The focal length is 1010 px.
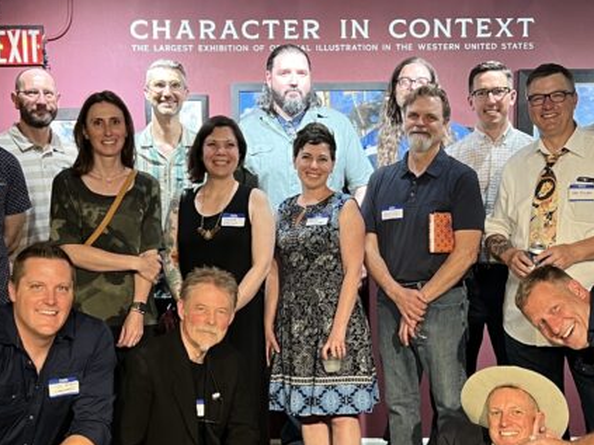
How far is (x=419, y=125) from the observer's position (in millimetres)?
3892

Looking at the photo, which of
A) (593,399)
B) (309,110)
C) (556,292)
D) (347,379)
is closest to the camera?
(556,292)

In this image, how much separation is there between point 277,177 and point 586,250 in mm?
1739

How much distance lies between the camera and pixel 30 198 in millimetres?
4172

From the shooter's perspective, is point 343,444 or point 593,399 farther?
point 343,444

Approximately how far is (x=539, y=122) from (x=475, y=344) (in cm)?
109

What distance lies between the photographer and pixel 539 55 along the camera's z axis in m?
5.55

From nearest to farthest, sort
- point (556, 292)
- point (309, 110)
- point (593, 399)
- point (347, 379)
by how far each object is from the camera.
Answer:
point (556, 292), point (593, 399), point (347, 379), point (309, 110)

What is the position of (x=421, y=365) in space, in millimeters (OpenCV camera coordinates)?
(495, 568, 3961)

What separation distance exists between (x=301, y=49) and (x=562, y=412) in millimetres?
2744

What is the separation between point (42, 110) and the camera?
182 inches

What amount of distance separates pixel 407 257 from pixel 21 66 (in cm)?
273

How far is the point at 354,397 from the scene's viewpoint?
12.4ft

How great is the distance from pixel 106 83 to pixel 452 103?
1.89 meters

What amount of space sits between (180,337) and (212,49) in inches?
106

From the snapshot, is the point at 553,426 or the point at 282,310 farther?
the point at 282,310

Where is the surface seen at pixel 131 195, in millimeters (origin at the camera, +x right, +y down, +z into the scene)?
(-623, -97, 3849)

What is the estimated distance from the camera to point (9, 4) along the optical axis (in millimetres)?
5624

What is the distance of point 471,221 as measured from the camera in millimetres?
3823

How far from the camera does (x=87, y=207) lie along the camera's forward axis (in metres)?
3.81

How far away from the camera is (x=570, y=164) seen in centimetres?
363

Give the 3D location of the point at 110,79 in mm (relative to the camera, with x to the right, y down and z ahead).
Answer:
(-1012, -772, 5600)

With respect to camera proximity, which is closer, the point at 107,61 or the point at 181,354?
the point at 181,354
